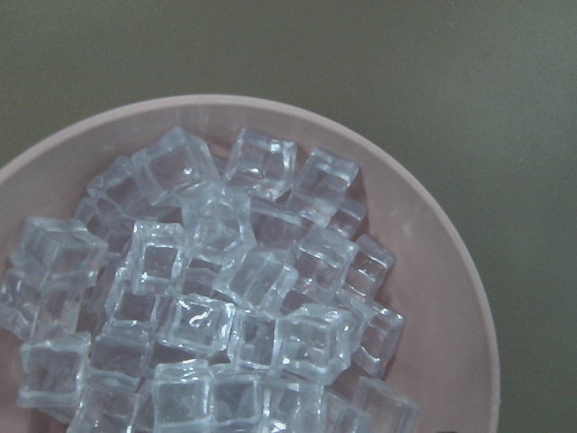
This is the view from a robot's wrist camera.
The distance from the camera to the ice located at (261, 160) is 0.17 metres.
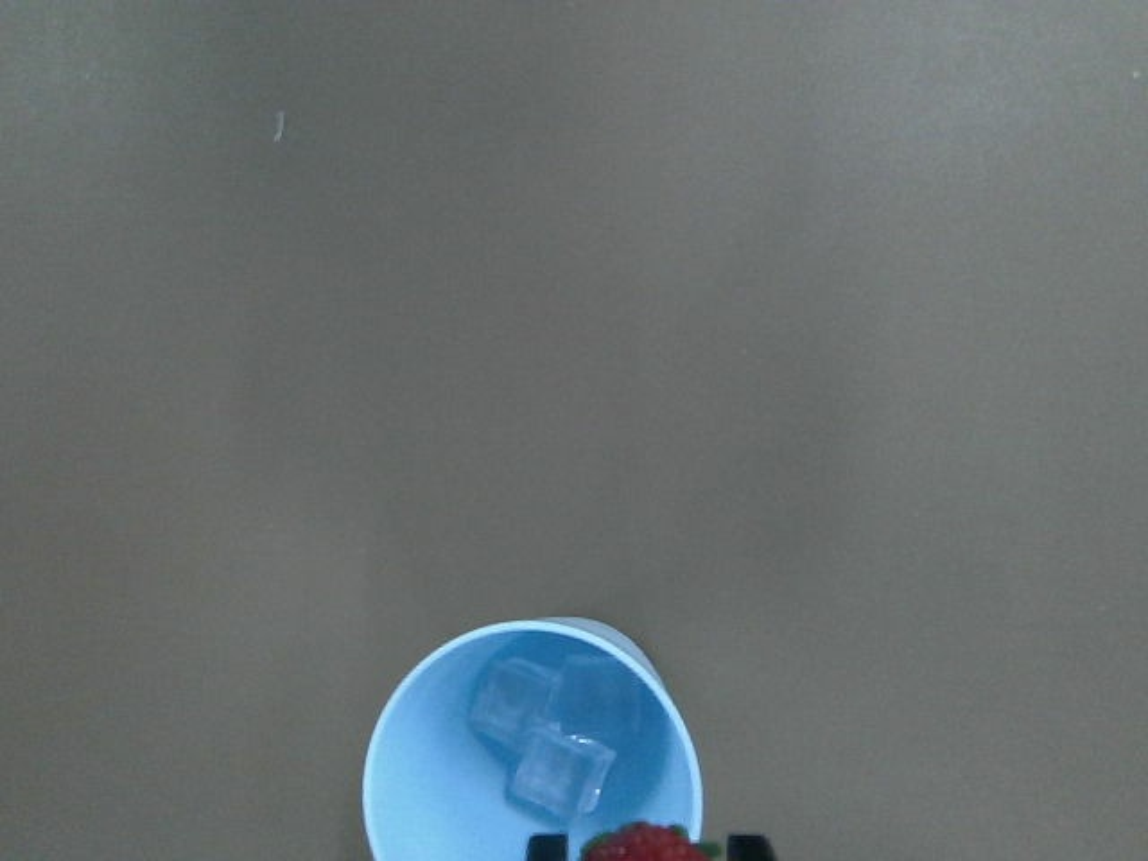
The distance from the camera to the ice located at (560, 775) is 0.26 metres.
